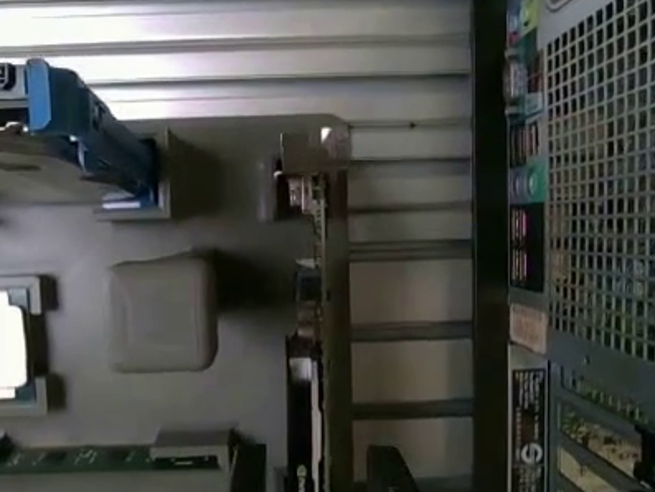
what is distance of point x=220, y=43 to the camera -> I'd say 31.3 cm.
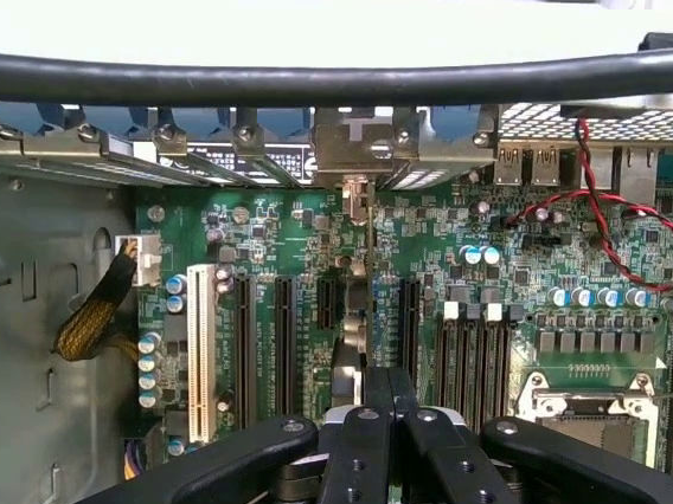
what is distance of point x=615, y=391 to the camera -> I'd say 23.4 cm.
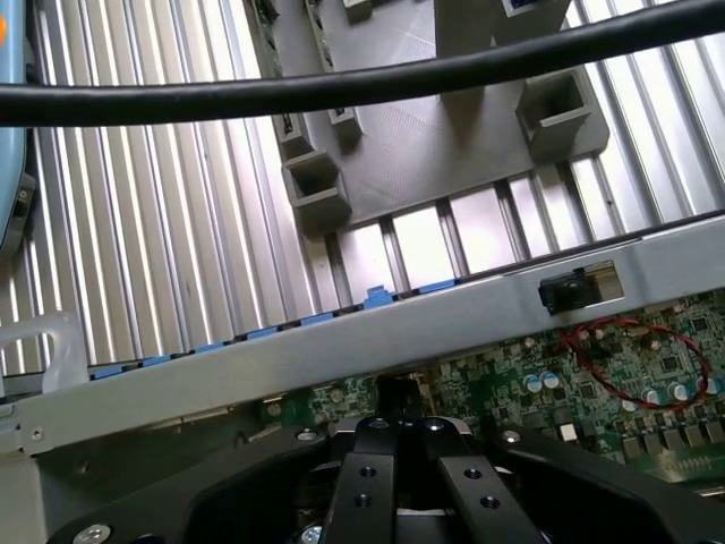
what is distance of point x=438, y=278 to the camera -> I'd say 29.2 cm.
